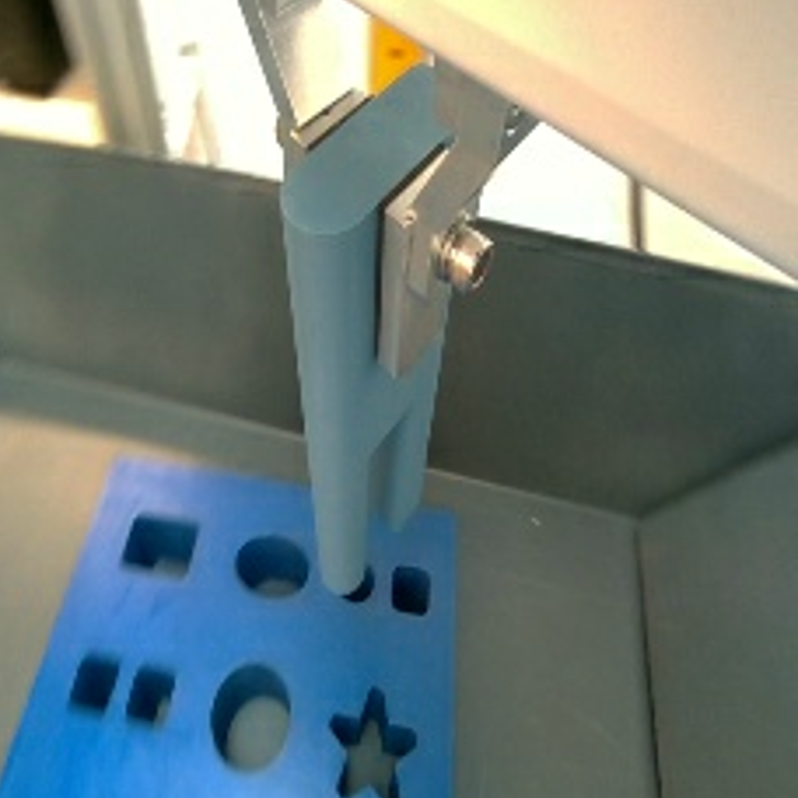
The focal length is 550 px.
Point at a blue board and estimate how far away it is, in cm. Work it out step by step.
Position in the image: (197, 603)
Endpoints: (43, 663), (453, 663)
Size in the image = 453 - 43 = 410 px
Physical size ≈ 23.0 cm
Depth = focal length · physical size / size in the image = 550 · 23.0 / 410 = 30.9 cm
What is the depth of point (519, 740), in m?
0.336
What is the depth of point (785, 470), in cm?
33.5
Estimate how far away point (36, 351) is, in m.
0.459
